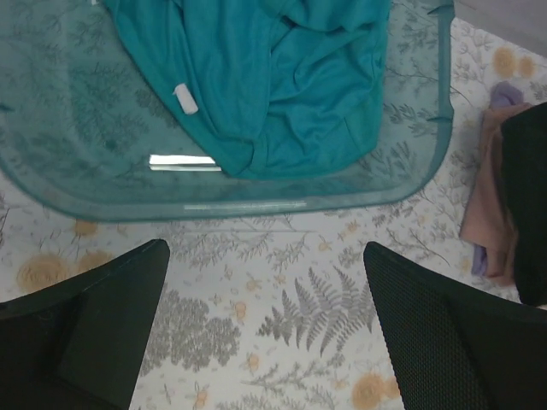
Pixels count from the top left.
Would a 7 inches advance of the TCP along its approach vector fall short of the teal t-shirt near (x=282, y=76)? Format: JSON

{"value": true}

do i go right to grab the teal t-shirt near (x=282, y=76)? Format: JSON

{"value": true}

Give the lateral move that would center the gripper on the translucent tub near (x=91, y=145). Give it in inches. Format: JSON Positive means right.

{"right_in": -6}

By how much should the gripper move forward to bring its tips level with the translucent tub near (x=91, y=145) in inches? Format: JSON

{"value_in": 6}

